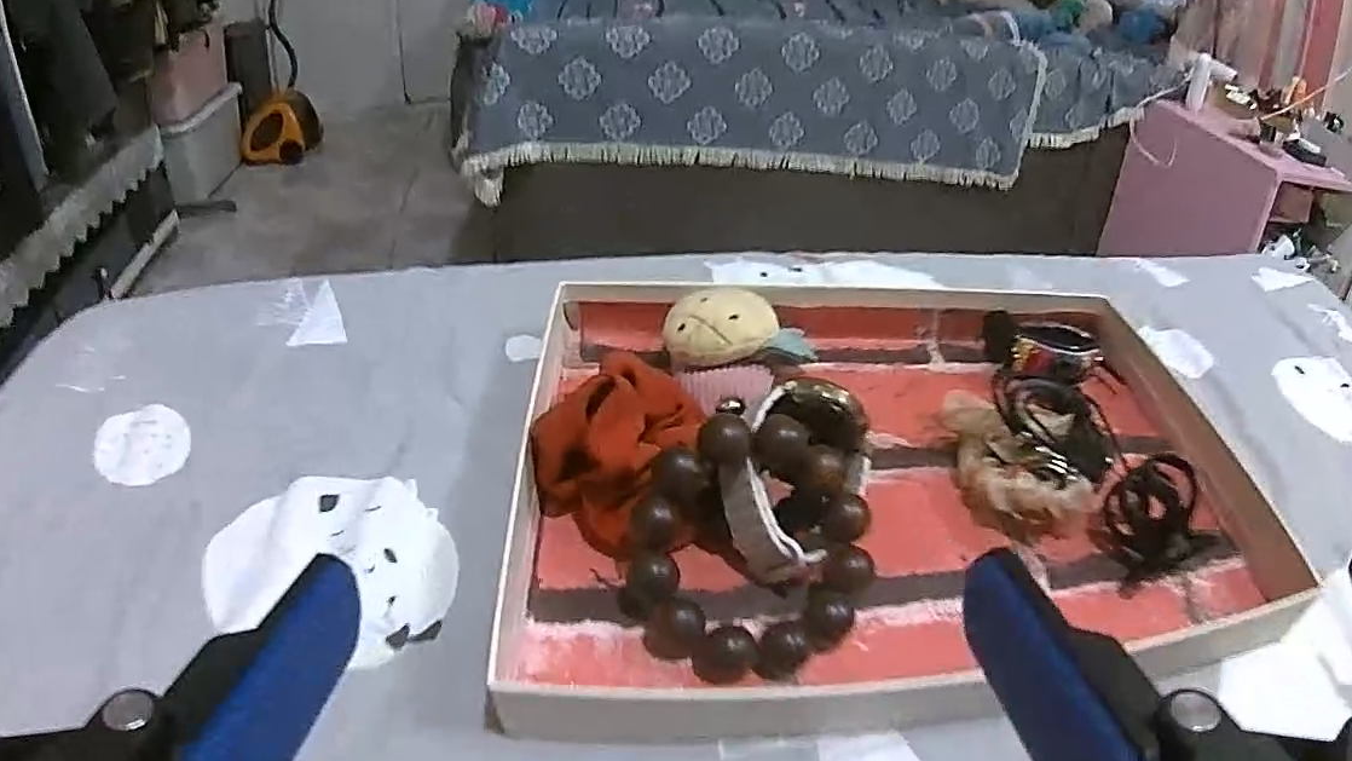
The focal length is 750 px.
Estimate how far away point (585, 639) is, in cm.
24.9
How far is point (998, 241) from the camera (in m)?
1.807
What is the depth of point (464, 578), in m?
0.268
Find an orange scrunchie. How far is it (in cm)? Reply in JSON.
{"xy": [598, 440], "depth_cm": 26.8}
